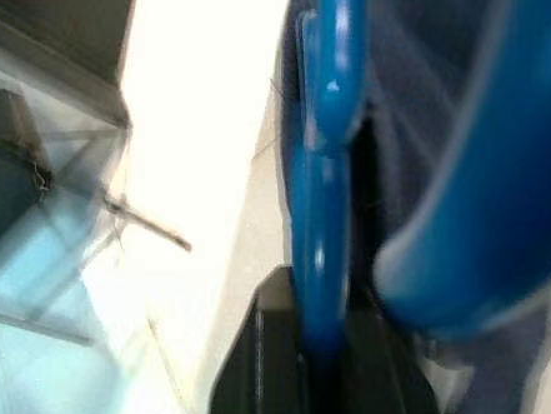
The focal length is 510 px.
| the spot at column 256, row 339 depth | 74 millimetres |
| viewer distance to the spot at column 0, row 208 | 904 millimetres |
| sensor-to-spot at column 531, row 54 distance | 85 millimetres |
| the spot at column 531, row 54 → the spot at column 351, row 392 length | 62 millimetres |
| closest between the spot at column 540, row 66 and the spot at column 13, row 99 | the spot at column 540, row 66 |
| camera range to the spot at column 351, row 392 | 68 millimetres |
